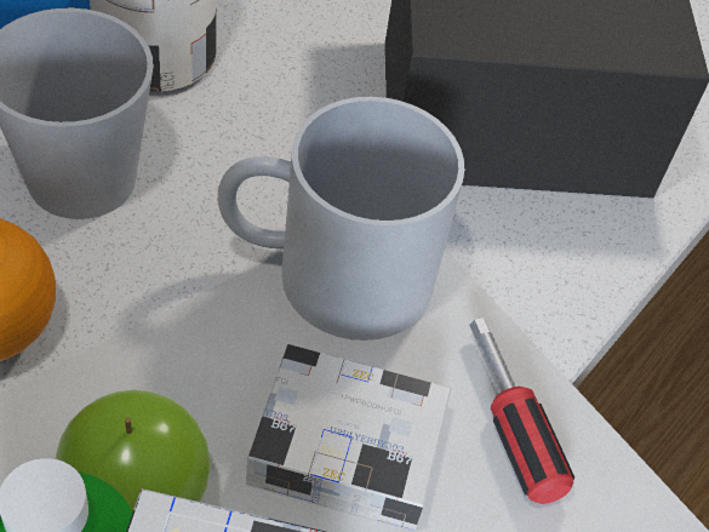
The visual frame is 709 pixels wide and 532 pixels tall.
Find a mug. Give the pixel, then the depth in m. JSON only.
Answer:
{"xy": [364, 179], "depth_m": 0.638}

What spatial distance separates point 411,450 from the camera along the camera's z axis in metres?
0.547

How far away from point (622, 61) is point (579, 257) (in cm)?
11.5

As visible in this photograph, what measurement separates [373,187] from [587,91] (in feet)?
0.419

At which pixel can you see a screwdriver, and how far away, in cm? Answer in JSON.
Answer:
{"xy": [524, 428], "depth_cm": 56.5}

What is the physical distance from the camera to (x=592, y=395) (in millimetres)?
1431

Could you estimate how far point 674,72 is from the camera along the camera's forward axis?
0.624 m

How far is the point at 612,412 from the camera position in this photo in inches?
55.85

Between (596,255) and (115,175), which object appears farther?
(596,255)

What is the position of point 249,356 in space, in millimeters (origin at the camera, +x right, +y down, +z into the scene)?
(-56, 48, 603)

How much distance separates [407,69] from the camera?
62.5 centimetres

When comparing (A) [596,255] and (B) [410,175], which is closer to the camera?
(B) [410,175]

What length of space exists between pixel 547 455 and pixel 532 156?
0.194 meters

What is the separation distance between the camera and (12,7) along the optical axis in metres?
0.743

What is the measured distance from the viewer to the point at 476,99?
636 mm

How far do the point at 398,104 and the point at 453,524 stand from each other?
0.213 m

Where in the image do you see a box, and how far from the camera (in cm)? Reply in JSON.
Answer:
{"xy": [349, 436], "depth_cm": 54.8}

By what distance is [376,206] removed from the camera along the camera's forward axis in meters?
0.654

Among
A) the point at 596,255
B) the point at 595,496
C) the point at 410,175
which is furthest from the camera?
the point at 596,255

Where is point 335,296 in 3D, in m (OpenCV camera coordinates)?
(-0.010, 0.016, 0.590)
